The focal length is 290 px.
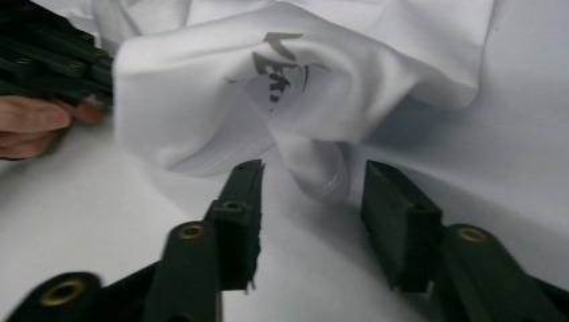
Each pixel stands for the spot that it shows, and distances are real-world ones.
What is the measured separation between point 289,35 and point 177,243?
0.185 ft

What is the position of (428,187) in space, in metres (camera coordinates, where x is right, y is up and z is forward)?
(0.048, -0.009, 0.096)

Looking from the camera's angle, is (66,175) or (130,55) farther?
(66,175)

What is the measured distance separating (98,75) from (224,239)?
0.538 feet

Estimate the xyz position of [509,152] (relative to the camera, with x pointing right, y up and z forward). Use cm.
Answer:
(7.6, 0.3, 9.8)

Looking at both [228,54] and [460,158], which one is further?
[460,158]

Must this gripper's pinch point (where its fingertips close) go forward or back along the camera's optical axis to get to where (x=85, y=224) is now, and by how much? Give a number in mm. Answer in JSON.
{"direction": "forward", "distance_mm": 73}

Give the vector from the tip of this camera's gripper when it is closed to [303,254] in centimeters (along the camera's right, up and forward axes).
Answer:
(-0.1, -3.0, 0.2)

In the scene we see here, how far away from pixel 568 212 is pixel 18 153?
304mm

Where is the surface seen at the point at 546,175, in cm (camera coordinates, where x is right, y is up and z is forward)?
(8.3, -0.5, 9.1)

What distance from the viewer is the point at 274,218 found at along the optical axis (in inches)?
4.98

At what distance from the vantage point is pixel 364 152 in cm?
10.6

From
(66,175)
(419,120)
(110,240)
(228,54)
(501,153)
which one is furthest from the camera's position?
(66,175)

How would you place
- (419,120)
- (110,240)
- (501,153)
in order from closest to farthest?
1. (501,153)
2. (419,120)
3. (110,240)

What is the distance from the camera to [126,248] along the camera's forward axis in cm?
16.1

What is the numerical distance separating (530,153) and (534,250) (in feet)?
0.102

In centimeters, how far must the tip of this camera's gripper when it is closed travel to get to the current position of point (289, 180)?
1.0

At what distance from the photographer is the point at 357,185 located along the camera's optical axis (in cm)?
9.9

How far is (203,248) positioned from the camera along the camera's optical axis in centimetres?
6.1

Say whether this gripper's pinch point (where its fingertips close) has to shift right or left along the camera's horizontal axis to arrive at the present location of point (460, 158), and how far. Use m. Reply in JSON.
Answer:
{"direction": "right", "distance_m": 0.055}

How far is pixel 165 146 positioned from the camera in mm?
109

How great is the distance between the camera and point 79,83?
0.579 feet

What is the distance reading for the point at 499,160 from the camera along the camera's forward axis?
0.322ft

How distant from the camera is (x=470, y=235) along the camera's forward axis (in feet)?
0.214

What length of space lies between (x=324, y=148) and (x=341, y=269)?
1.80 inches

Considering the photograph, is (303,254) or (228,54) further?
(303,254)

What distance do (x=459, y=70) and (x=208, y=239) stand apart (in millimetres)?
95
